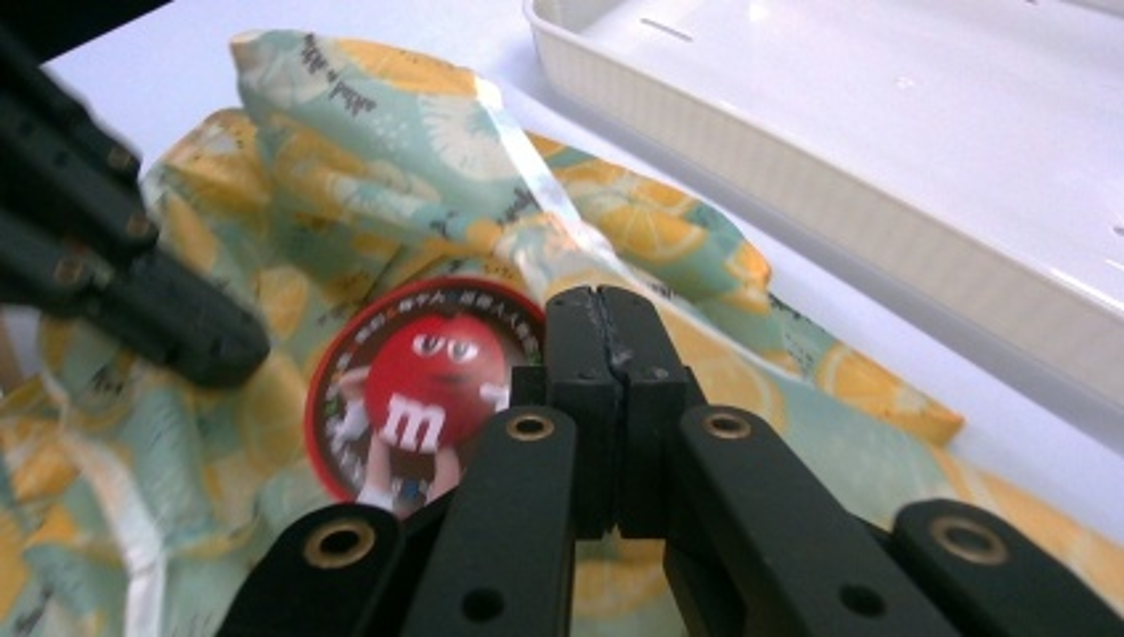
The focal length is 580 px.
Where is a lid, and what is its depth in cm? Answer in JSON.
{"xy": [425, 386], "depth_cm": 13.0}
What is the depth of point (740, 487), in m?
0.063
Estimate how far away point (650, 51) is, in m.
0.303
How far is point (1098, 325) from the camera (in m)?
0.164
